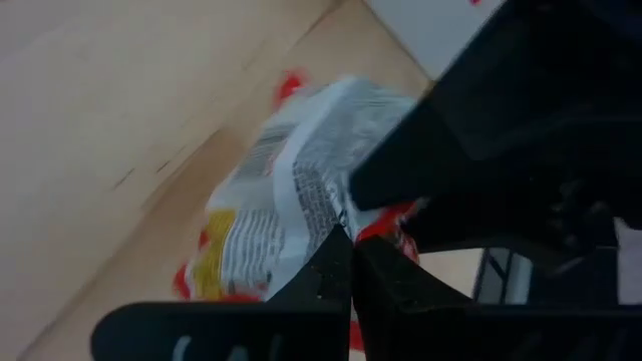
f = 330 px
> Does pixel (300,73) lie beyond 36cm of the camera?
nope
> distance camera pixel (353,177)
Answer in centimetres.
10.7cm
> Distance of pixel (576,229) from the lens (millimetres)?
133mm
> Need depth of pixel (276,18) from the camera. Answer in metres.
0.246m
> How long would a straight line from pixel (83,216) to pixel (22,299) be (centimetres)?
4.1cm
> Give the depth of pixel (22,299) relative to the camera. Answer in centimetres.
14.0cm
